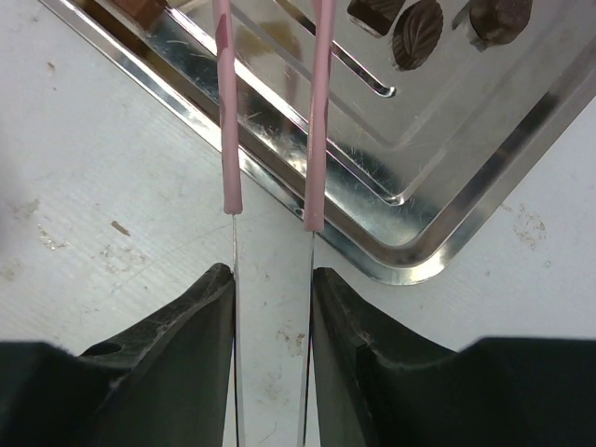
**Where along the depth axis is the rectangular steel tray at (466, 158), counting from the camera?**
Approximately 9.7 in.

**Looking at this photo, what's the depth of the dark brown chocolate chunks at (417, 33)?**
It's 8.7 in away.

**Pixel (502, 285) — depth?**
Around 10.1 in.

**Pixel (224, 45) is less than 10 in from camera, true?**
Yes

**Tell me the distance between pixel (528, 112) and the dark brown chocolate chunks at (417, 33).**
roughly 3.4 in

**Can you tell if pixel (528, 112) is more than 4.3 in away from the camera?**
Yes

